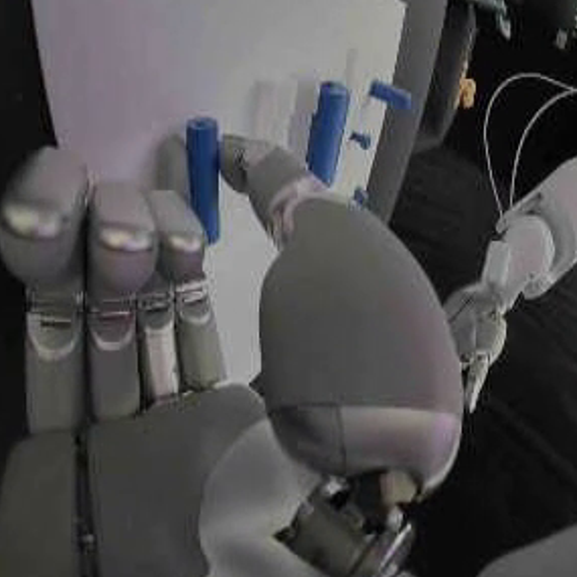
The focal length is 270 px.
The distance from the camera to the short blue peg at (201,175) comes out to 4.7 inches.
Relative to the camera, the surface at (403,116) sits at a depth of 18.1 inches.
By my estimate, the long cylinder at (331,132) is 6.7 inches from the camera.
